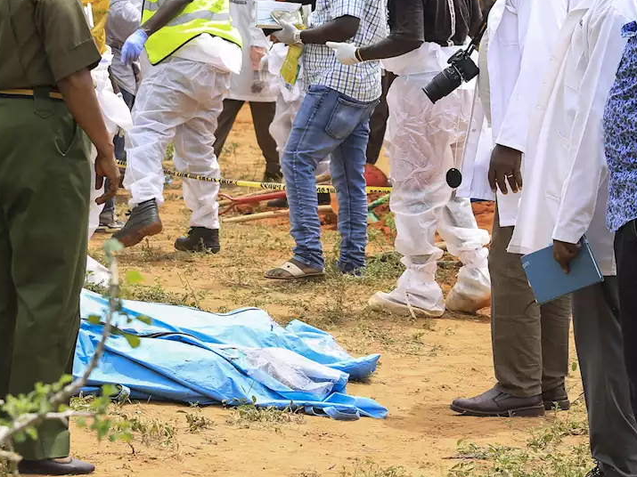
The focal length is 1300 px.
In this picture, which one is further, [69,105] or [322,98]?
[322,98]

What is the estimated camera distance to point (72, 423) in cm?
536

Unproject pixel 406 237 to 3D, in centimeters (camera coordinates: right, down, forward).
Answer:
(51, -1, 759)

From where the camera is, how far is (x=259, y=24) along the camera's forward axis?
29.5 feet

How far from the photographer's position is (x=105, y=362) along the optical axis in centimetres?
586

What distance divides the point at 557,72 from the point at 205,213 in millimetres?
5234

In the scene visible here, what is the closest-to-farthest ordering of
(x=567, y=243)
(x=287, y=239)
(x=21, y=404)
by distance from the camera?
(x=21, y=404) < (x=567, y=243) < (x=287, y=239)

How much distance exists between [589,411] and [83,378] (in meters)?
2.46

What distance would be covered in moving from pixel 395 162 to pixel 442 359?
4.09 feet

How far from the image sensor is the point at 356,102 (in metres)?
8.36

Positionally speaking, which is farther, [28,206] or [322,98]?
[322,98]

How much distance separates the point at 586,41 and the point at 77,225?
1.86 metres

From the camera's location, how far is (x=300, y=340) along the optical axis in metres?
6.60

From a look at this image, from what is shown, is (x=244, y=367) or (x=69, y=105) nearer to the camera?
(x=69, y=105)

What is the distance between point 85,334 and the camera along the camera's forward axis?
6073 millimetres

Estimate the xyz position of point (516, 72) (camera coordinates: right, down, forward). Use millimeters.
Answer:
(850, -716, 5630)

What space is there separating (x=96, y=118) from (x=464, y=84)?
350cm

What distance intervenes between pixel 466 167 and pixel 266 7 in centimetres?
335

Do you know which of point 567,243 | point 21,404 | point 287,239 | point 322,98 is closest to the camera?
point 21,404

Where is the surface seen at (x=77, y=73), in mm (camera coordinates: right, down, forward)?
(-828, -567, 4411)

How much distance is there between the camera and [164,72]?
8.75 meters

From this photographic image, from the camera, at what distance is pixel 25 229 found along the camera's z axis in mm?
4492

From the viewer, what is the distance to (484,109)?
6088 mm
